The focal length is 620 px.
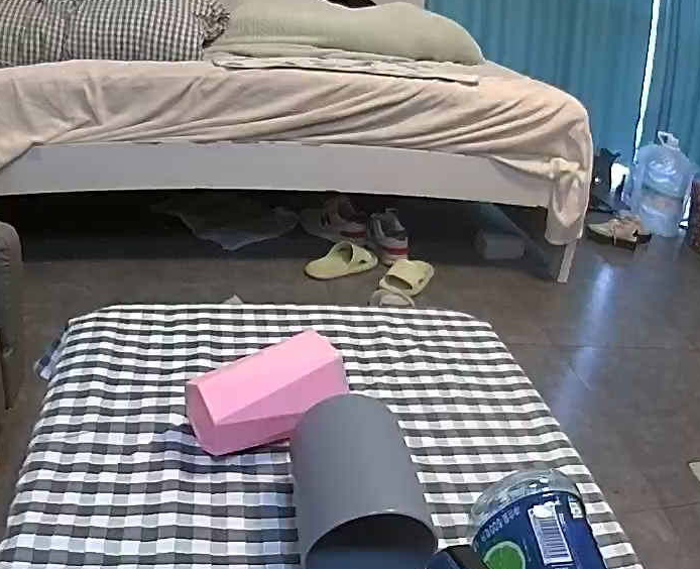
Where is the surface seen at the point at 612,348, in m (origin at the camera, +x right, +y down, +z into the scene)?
(0.787, 0.156, 1.714)

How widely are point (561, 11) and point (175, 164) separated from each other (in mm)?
2770

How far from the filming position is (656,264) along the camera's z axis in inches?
96.09

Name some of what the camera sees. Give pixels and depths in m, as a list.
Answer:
- grey cup (356, 498): 0.288 m
- pink block (265, 392): 0.382 m
- bed (240, 105): 1.621 m
- blue bottle (548, 559): 0.272 m

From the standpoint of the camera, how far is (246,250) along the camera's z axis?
6.305 feet

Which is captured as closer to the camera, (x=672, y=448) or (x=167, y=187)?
(x=672, y=448)

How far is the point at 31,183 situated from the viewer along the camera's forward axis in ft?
5.04

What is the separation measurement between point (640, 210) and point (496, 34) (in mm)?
1225

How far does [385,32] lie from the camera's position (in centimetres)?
213.8

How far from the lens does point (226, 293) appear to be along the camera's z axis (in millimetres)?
1671

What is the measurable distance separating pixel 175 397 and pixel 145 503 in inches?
4.21

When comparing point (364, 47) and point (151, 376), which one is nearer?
point (151, 376)

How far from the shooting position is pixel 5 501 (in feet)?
2.77

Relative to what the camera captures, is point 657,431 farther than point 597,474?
Yes

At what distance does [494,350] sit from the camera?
57.2 centimetres

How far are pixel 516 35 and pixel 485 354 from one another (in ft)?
10.64

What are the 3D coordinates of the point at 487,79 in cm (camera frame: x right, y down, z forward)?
(45.7, -63.3, 184.0)

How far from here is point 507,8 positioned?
3.23 metres
